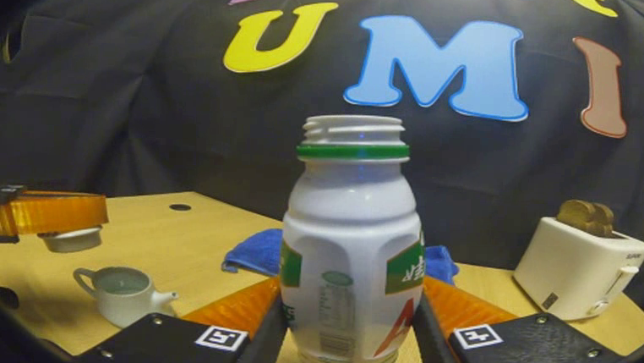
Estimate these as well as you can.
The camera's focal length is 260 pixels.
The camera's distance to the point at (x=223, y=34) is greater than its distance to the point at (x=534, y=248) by 17.1 cm.
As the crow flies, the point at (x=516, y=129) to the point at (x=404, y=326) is 44.6 cm.
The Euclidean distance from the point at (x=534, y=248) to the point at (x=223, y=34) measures 78.0 cm.
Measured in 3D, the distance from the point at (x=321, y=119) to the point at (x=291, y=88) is 47.7 cm.
